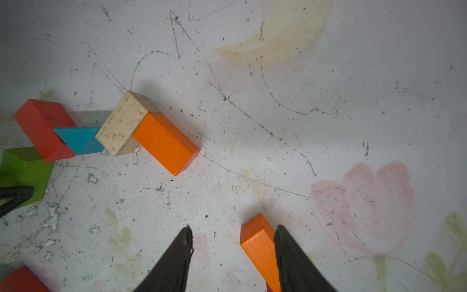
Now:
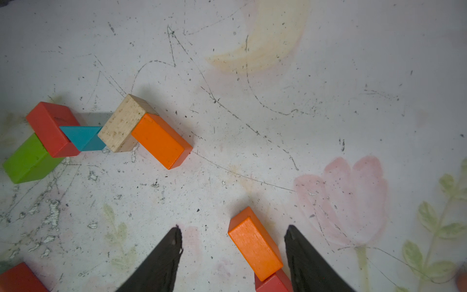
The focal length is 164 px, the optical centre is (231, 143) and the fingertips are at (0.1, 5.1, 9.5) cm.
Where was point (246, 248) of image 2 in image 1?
[260, 260]
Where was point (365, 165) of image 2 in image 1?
[390, 172]
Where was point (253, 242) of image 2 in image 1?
[267, 255]
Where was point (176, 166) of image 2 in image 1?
[183, 170]
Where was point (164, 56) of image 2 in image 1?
[167, 45]
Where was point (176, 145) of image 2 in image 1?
[183, 149]
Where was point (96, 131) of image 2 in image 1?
[93, 133]
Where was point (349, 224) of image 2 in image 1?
[369, 233]
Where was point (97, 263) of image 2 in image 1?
[101, 267]
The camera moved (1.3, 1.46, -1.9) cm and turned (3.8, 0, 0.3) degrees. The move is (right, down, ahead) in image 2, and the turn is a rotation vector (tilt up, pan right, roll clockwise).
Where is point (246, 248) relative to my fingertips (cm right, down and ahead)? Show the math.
Same point in image 1: (260, 260)
Lens distortion: small
Corrected for the turn = (260, 260) rotated by (-3.8, 0, -0.3) degrees = (262, 277)
Shift in y = 277 - 248 = 29 px
Pixels from centre = 277 - 143 = 134 px
Depth = (focal length * move down - pixels from centre * move ahead) / shift = (164 * 1.46 - 134 * (-1.9)) / 29 = (239.44 - (-254.6)) / 29 = 494.04 / 29 = 17.0 cm
Right of the camera ~ 1.6 cm
Down from the camera ~ 10.2 cm
From the fingertips = (right, down, depth) - fingertips = (1.6, 10.2, 17.0) - (0.1, 5.1, 9.5) = (1.5, 5.1, 7.5) cm
Between the fingers? no
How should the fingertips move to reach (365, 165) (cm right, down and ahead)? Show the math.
Same point in image 1: (390, 172)
Lens distortion: small
Corrected for the turn = (390, 172) rotated by (-3.8, 0, -0.3) degrees = (392, 183)
Shift in x = 392 - 365 = 27 px
Pixels from centre = 392 - 231 = 161 px
Depth = (focal length * move right - pixels from centre * move ahead) / shift = (164 * 1.3 - 161 * (-1.9)) / 27 = (213.2 - (-305.9)) / 27 = 519.1 / 27 = 19.2 cm
Right of the camera ~ 15.7 cm
Down from the camera ~ 2.4 cm
From the fingertips = (right, down, depth) - fingertips = (15.7, 2.4, 19.2) - (0.1, 5.1, 9.5) = (15.6, -2.7, 9.7) cm
Between the fingers? no
